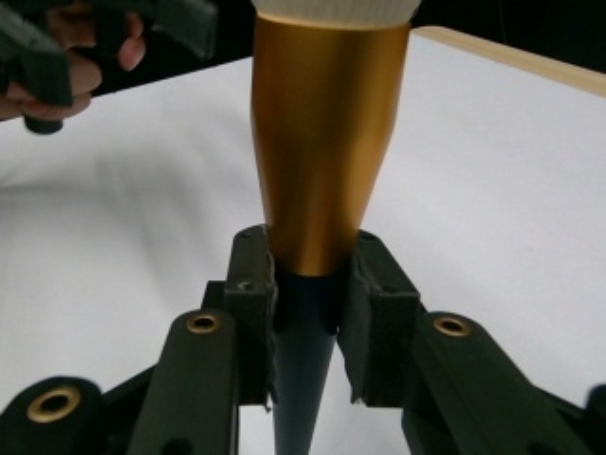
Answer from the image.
How broad is the gold ferrule at (x=326, y=71) in cm? A rough figure will do. Write numbers in words.
Two centimetres
